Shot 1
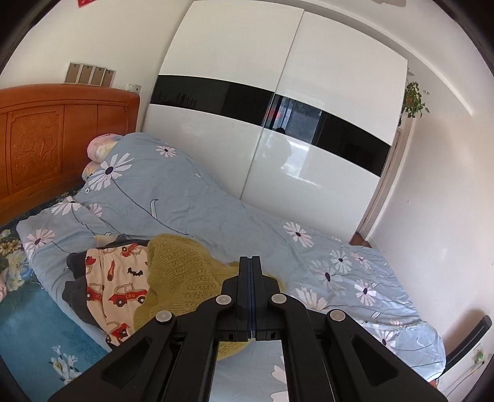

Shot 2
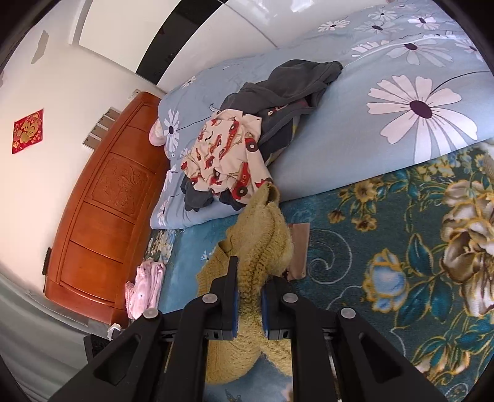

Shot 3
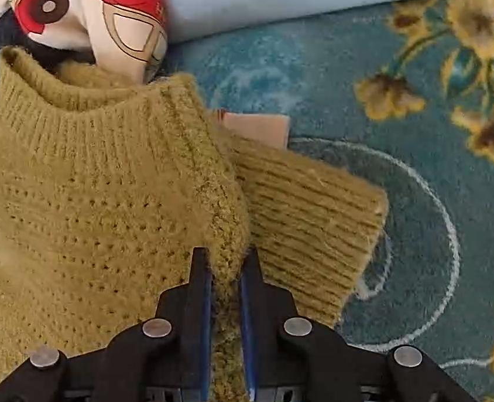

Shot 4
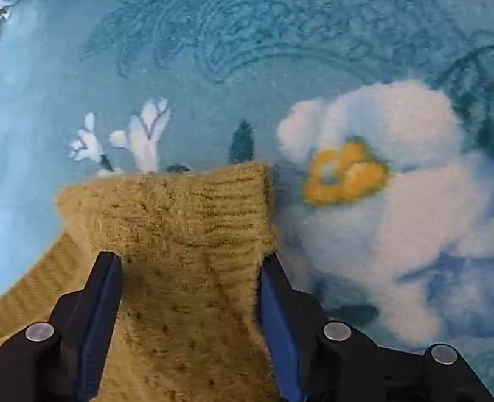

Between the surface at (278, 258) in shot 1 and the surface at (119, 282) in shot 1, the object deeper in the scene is the surface at (278, 258) in shot 1.
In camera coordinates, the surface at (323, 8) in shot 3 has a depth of one hundred sixty-eight millimetres.
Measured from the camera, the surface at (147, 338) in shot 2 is fifty-three millimetres away.
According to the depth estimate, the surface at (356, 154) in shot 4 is one hundred nineteen millimetres from the camera.
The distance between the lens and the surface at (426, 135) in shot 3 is one hundred forty-five millimetres.
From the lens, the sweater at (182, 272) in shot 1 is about three hundred thirty-four millimetres away.
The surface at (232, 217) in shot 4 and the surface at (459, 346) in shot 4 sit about eighty-seven millimetres from each other.
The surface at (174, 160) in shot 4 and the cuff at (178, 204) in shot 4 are forty-nine millimetres apart.
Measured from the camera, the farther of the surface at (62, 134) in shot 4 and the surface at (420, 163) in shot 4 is the surface at (62, 134) in shot 4.
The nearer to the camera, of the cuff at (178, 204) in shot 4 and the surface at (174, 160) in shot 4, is the cuff at (178, 204) in shot 4.
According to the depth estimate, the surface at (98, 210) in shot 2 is nine hundred twenty-four millimetres from the camera.
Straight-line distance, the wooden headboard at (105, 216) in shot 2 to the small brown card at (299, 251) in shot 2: one thousand one hundred fifty-six millimetres.
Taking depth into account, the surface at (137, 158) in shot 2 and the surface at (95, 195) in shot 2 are three hundred ninety-five millimetres apart.
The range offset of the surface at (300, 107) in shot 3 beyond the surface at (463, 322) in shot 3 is fifty-one millimetres.
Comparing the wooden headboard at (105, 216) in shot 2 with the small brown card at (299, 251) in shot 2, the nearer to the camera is the small brown card.
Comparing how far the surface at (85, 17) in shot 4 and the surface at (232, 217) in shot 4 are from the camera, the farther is the surface at (85, 17) in shot 4.
